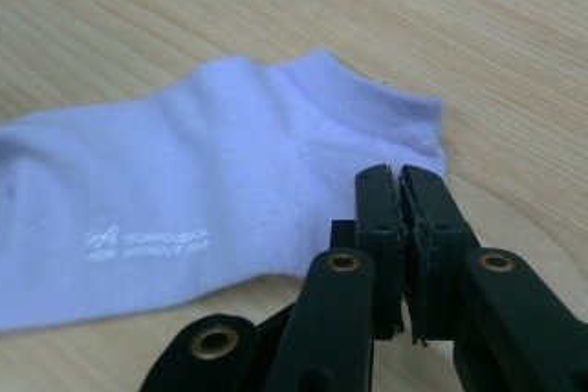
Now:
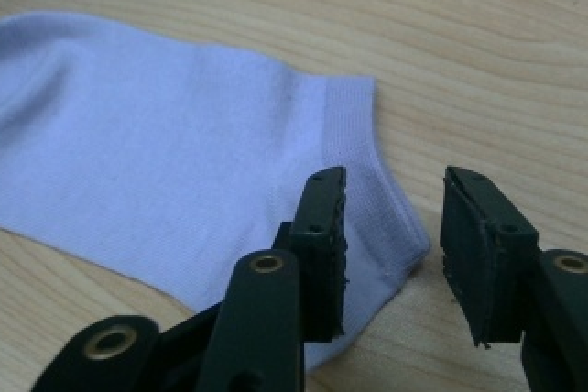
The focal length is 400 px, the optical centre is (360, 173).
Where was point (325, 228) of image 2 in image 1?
on the gripper
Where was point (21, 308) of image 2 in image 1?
out of view
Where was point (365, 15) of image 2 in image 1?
out of view
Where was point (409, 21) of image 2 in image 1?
out of view
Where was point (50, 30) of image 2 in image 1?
out of view
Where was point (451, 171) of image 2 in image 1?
on the gripper
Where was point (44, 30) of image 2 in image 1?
out of view
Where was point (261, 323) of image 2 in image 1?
on the gripper
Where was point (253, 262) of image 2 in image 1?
on the gripper
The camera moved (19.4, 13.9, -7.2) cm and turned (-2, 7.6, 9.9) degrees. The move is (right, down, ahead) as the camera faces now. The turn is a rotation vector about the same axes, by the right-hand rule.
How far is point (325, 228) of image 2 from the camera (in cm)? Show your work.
In image 1: it moves with the camera, so can't triangulate
Depth ≈ 7.2 cm
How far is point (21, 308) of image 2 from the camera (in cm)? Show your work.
In image 1: out of view, so can't triangulate
Depth ≈ 11.4 cm
